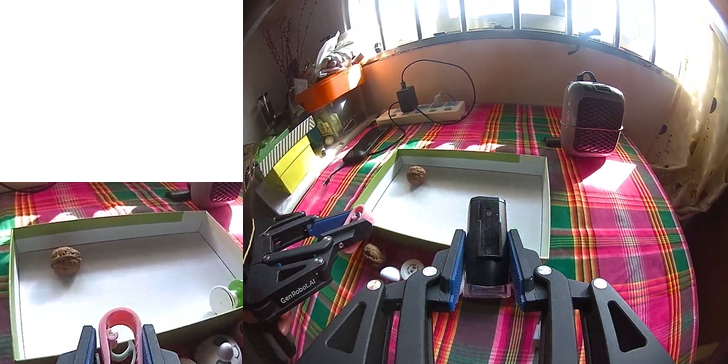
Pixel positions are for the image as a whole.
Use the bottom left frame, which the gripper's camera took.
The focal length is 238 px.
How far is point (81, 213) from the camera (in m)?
0.319
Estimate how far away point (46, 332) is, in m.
0.187
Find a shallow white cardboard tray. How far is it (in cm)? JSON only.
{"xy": [117, 279], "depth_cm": 23.8}
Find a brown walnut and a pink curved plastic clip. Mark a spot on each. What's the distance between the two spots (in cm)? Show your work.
Brown walnut: pixel (65, 259), depth ~ 22.0 cm
Pink curved plastic clip: pixel (120, 318), depth ~ 11.7 cm
Offset across the image ~ 6.1 cm
Depth offset = 22.0 - 11.7 = 10.3 cm
Straight-line distance = sqrt(offset across the image**2 + depth offset**2) = sqrt(6.1**2 + 10.3**2) = 12.0 cm
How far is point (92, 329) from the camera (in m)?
0.111
